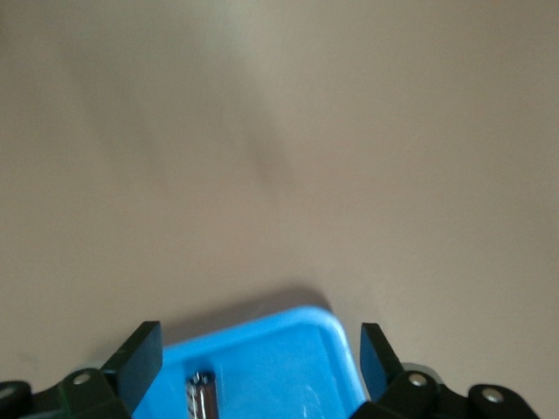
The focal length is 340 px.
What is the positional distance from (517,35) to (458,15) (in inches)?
2.29

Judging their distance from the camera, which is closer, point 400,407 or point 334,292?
point 400,407

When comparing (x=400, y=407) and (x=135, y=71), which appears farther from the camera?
(x=135, y=71)

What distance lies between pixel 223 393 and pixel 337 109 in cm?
30.4

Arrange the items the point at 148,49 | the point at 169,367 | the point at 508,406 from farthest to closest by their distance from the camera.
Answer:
1. the point at 169,367
2. the point at 148,49
3. the point at 508,406

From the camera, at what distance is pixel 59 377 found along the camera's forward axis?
34.5 cm

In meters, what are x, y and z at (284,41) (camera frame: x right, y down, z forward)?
(0.002, -0.161, 0.316)

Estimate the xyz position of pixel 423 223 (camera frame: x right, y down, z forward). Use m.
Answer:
(0.137, 0.010, 0.329)

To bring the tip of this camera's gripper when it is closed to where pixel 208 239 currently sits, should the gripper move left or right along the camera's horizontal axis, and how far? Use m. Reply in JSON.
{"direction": "left", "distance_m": 0.062}

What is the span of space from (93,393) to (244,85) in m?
0.281

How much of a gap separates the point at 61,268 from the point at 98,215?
0.067 m

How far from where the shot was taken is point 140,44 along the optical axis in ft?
1.038

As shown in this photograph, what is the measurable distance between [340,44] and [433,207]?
7.04 inches

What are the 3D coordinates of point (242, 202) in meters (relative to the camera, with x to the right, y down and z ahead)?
(-0.039, -0.011, 0.329)

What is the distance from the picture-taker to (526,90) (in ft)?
1.045

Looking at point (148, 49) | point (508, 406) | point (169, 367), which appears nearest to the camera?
point (508, 406)

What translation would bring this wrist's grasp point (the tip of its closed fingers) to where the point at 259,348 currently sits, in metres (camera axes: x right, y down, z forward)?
(-0.012, 0.073, 0.173)

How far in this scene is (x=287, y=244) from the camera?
1.089 feet

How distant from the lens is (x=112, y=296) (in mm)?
338

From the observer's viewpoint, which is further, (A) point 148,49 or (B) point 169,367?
(B) point 169,367

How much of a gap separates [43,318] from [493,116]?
0.487 metres

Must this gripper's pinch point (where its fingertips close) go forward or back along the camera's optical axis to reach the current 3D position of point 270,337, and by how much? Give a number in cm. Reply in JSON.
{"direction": "forward", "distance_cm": 17.2}

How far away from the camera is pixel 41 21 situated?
31.5 centimetres

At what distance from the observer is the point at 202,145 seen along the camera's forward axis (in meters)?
0.324

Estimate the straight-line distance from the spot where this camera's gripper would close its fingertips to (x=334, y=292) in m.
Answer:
0.183

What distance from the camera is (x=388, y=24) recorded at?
1.030ft

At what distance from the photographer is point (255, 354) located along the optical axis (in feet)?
1.110
